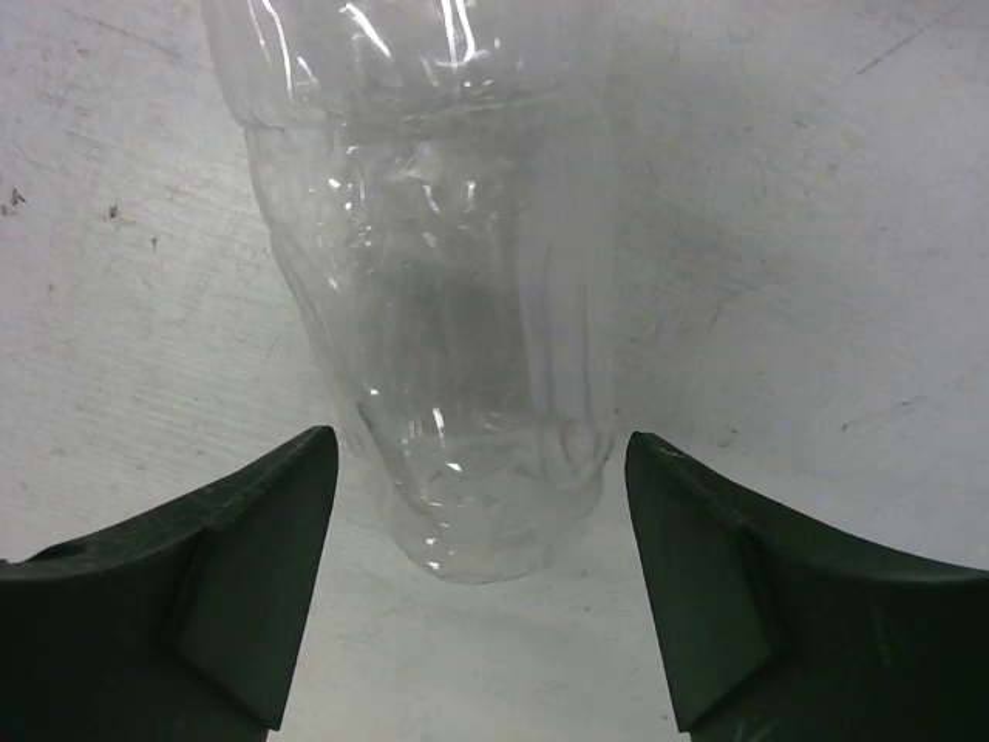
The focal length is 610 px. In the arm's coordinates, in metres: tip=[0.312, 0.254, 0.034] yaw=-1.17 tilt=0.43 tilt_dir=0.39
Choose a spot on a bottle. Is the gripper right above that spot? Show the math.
Bottle: at (430, 142)
Spot straight below the gripper: (480, 392)
Error right in the picture ≈ -0.012 m
Error up in the picture ≈ 0.067 m
Picture right, in the arm's axes = (cos(yaw), sin(yaw)) = (cos(-1.17), sin(-1.17)) = (0.390, -0.921)
Picture up, in the arm's axes = (-sin(yaw), cos(yaw)) = (0.921, 0.390)
Move = error right × picture right + error up × picture up = -0.012 × (0.390, -0.921) + 0.067 × (0.921, 0.390) = (0.057, 0.037) m
Target = tip + move = (0.312, 0.254) + (0.057, 0.037) = (0.369, 0.291) m
Length of the move = √(0.057² + 0.037²) = 0.068 m
Lined up (within 0.02 m)? 0.068 ≥ 0.02, so no
